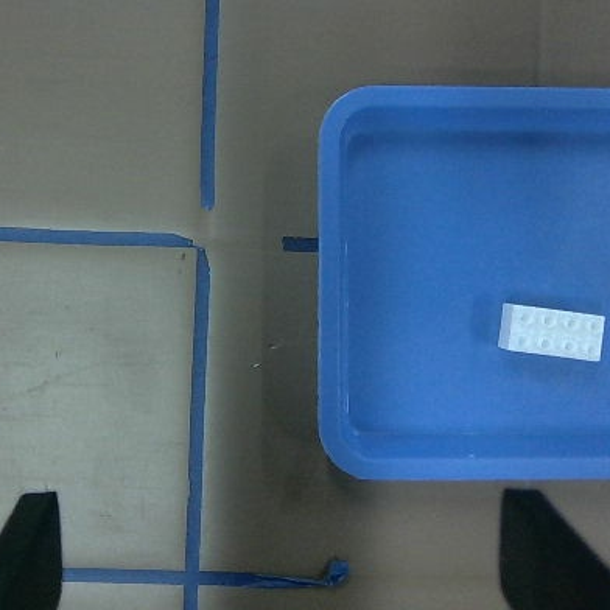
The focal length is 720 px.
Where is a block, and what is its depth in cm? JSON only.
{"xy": [540, 330], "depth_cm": 49.8}
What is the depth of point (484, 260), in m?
0.518
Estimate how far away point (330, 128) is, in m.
0.487
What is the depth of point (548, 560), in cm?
12.3
